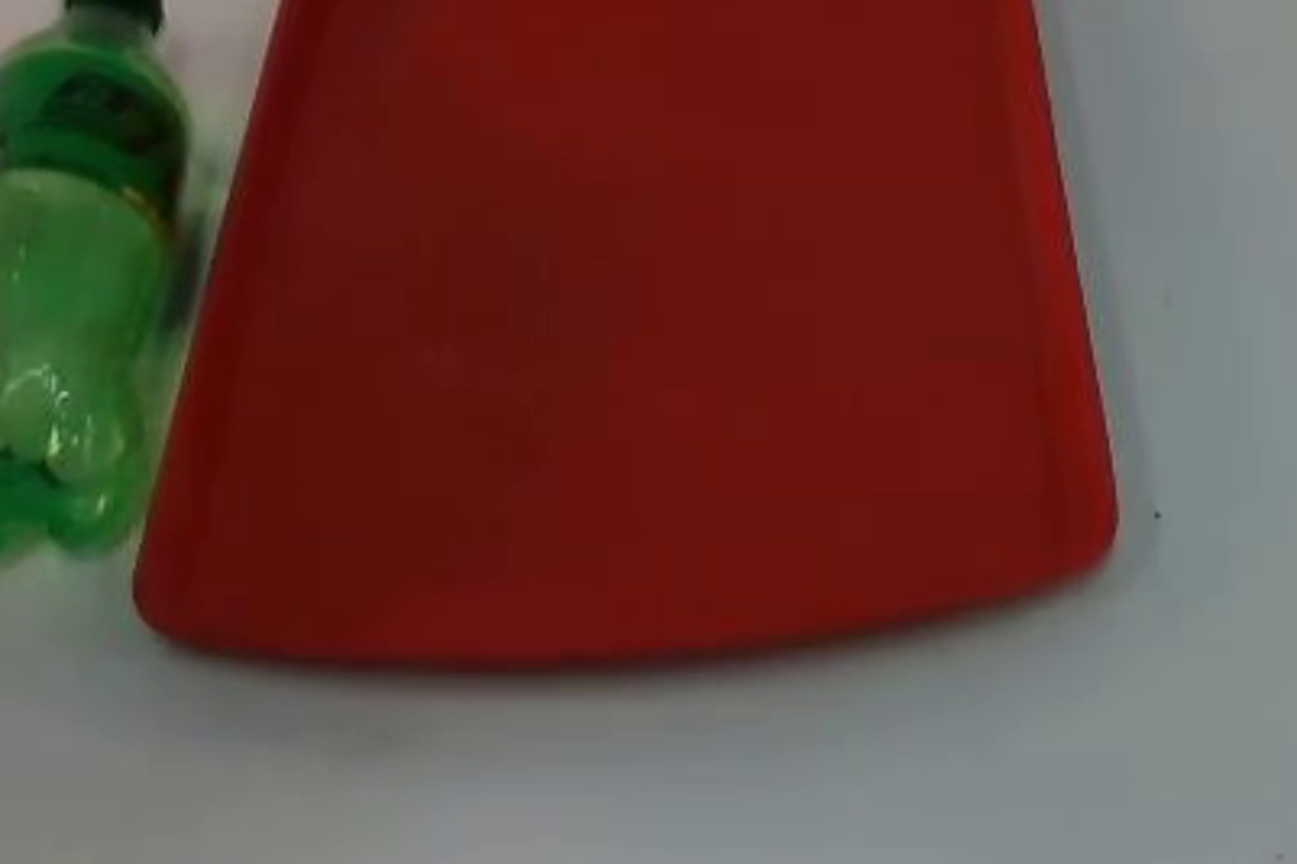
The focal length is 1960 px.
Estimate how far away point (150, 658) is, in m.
0.509
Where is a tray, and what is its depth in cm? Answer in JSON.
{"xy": [635, 244], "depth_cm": 60.6}
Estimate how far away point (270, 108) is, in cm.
64.5
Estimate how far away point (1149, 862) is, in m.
0.456
